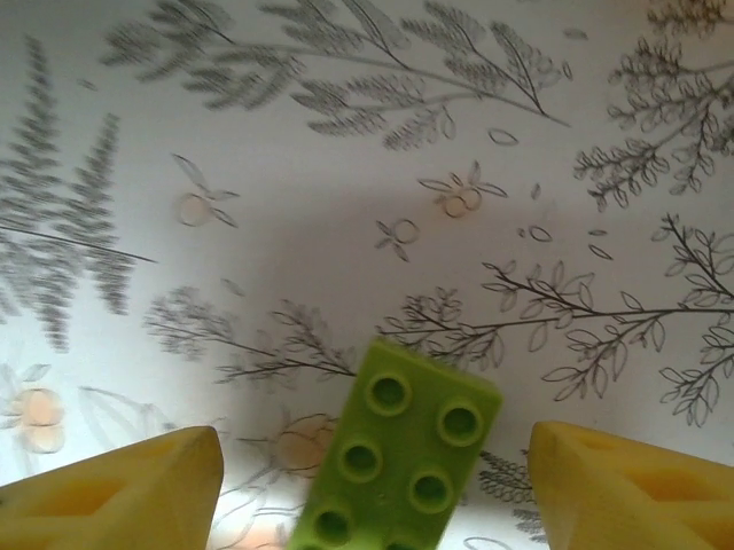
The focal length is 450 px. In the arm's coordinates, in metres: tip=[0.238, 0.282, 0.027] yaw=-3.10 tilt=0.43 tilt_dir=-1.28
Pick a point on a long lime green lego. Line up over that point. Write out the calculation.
Long lime green lego: pixel (396, 458)
Spot straight below the gripper: (377, 437)
Gap right in the picture ≈ 0.004 m
Gap up in the picture ≈ -0.004 m
Picture right, in the arm's axes = (cos(yaw), sin(yaw)) = (cos(-3.10), sin(-3.10)) = (-0.999, -0.042)
Picture up, in the arm's axes = (-sin(yaw), cos(yaw)) = (0.042, -0.999)
Move = gap right × picture right + gap up × picture up = 0.004 × (-0.999, -0.042) + (-0.004) × (0.042, -0.999) = (-0.004, 0.004) m
Goal = tip + move = (0.238, 0.282) + (-0.004, 0.004) = (0.234, 0.286) m
Distance to move = √((-0.004)² + 0.004²) = 0.006 m
Lined up before moving (within 0.02 m)? 0.006 < 0.02, so yes
